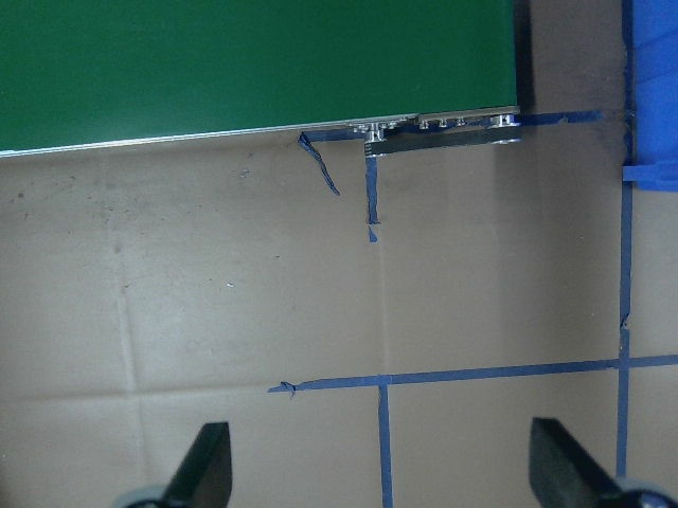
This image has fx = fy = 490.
does the point at (578, 179) sit closer to the lens than the point at (239, 57) does
No.
how far away is the point at (152, 80) from the camera in this shot
378 millimeters.
Do you think the point at (334, 439) or the point at (136, 108) is closer to the camera?
The point at (136, 108).
What's the depth to the point at (479, 109)?
377 millimeters.
distance from the point at (136, 108) to the point at (239, 57)?
89 millimeters.
How far back from the lens is the point at (338, 51)?
374 millimeters.
Based on this photo, what's the distance between the point at (334, 439) and the point at (152, 80)?
368 millimeters.
